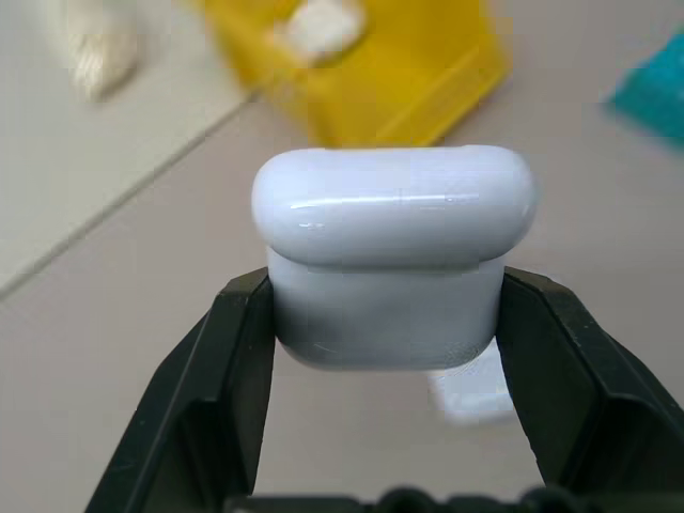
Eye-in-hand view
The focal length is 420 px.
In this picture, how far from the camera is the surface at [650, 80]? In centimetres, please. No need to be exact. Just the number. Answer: 25
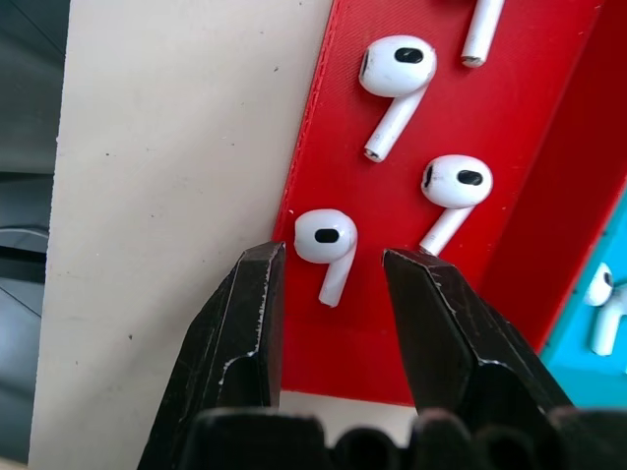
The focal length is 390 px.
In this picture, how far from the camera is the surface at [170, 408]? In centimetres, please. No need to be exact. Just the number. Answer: 6
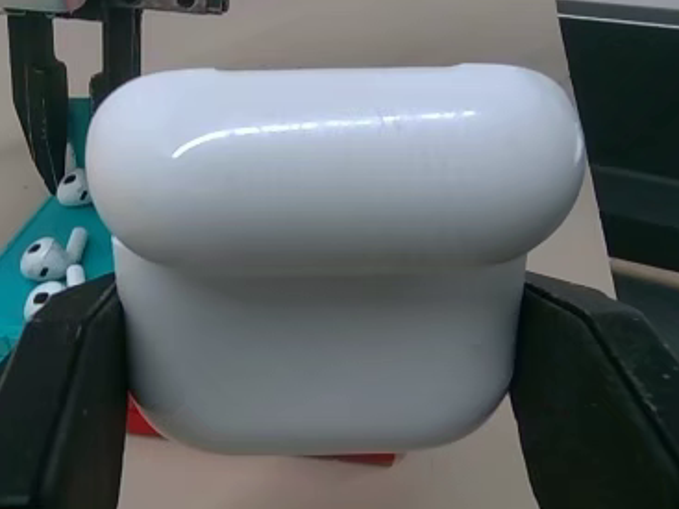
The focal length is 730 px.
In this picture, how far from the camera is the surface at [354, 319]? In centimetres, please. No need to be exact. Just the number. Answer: 9
